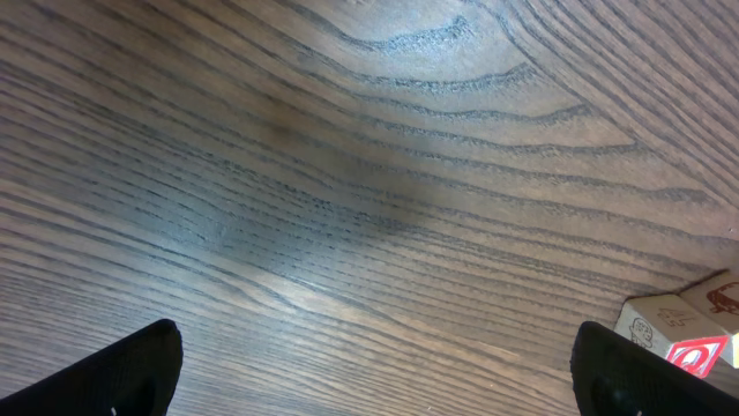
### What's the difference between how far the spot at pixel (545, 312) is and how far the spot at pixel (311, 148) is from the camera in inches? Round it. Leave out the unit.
2

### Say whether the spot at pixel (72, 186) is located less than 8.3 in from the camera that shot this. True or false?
True.

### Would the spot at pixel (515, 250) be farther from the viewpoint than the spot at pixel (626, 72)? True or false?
True.

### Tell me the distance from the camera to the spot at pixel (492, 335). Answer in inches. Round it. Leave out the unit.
8

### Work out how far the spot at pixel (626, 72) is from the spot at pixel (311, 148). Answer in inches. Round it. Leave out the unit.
5

